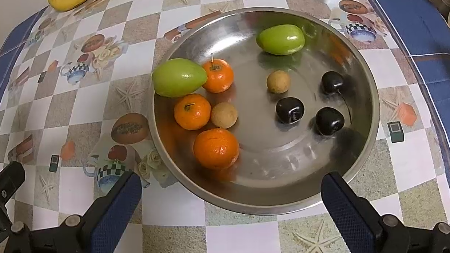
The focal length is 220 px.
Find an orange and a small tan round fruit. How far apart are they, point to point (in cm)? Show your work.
Orange: pixel (193, 109), depth ~ 21.2 cm
Small tan round fruit: pixel (223, 115), depth ~ 21.3 cm
Offset in the image plane ~ 3.0 cm
Depth offset = 21.3 - 21.2 = 0.1 cm
Distance = sqrt(offset in the image plane**2 + depth offset**2) = sqrt(3.0**2 + 0.1**2) = 3.0 cm
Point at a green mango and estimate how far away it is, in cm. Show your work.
Location: (179, 76)
Opposite edges: (153, 83), (205, 70)
Apparent span = sqrt((205 - 153)**2 + (83 - 70)**2) = 54 px
Physical span ~ 5.1 cm
Distance from the camera = focal length * physical span / apparent span = 220 * 5.1 / 54 = 20.8 cm
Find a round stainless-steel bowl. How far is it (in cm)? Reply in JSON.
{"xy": [282, 165], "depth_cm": 20.5}
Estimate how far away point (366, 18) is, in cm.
27.7
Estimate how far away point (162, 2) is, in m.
0.340
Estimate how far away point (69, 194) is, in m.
0.211
